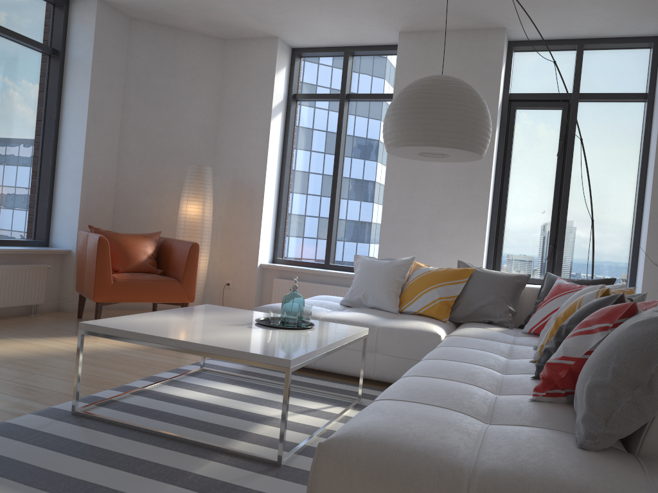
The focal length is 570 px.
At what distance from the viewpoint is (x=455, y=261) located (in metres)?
5.31

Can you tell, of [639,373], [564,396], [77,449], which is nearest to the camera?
[639,373]

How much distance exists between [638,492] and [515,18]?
4536 millimetres

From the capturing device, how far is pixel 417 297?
4.19 meters

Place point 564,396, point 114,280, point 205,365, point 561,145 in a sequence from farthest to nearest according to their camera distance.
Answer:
point 561,145 > point 114,280 > point 205,365 > point 564,396

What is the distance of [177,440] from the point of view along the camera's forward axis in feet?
8.07

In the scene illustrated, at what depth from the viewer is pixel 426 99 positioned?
2934 millimetres

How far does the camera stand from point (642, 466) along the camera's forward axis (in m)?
1.50

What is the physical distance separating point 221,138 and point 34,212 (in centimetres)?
201

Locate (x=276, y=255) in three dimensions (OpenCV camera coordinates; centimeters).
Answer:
(-58, 10, 634)

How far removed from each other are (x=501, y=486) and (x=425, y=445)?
216mm

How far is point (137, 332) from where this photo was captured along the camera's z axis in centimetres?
255

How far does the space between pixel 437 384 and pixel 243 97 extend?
15.5 feet

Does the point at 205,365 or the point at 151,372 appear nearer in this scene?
the point at 151,372

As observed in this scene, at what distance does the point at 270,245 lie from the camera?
6279mm

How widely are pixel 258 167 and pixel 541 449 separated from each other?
16.2 ft

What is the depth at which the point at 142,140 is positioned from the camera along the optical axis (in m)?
5.93

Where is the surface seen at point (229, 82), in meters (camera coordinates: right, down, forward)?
(-1.09, -1.79, 6.20)

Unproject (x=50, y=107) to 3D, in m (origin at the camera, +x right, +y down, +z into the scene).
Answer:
(-2.69, -1.34, 5.50)

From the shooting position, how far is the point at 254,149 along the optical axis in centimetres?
608

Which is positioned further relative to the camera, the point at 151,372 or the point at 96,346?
the point at 96,346

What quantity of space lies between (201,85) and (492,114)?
3.07 meters
